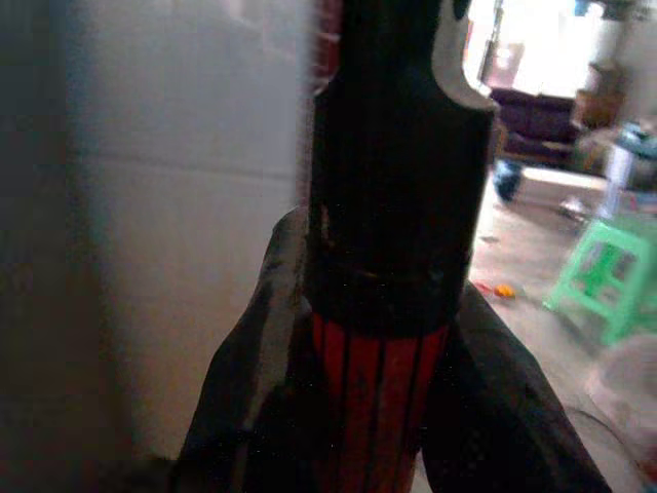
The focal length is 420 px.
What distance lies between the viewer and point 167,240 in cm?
59.0

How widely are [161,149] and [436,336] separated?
54.7 cm

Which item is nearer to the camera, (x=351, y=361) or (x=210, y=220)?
(x=351, y=361)

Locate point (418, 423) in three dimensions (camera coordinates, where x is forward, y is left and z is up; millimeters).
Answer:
(66, -14, -28)

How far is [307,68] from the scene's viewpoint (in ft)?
1.542

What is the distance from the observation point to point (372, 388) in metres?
0.061

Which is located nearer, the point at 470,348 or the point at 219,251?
the point at 470,348

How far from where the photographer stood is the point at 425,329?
0.058 metres

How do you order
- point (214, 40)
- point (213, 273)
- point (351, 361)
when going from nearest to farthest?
1. point (351, 361)
2. point (214, 40)
3. point (213, 273)

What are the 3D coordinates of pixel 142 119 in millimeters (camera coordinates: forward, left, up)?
(524, 238, 160)

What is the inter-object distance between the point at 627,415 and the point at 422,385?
1331mm

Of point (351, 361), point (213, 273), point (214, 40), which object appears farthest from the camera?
point (213, 273)

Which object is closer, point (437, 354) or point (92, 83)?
point (437, 354)

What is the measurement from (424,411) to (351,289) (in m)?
0.025

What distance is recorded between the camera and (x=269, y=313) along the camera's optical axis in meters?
0.065

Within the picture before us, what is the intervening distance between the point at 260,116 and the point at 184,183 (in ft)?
0.458

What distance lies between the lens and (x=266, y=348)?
6.0 centimetres

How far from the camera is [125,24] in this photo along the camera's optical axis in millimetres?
479

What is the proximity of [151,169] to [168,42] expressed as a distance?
0.159 meters

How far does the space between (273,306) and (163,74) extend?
51.9 cm

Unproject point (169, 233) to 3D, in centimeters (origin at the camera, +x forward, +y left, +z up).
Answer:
(58.5, 22.6, 1.9)

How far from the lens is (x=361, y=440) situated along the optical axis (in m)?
0.066

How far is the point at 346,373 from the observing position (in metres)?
0.061
